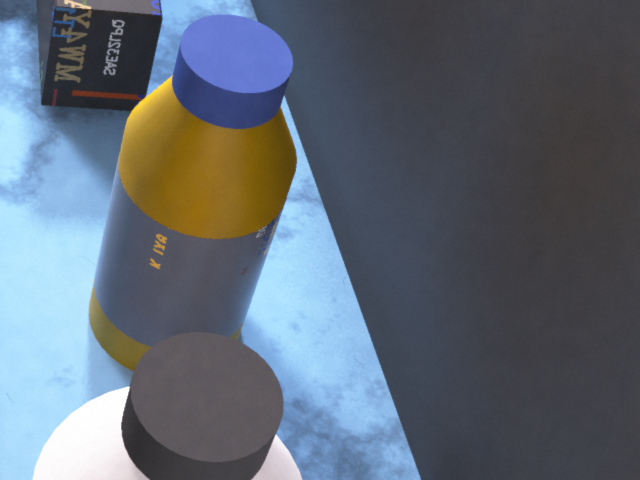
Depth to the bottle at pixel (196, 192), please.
about 14 in
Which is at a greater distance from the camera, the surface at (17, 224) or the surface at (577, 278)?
the surface at (17, 224)
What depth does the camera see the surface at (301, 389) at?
about 17 in
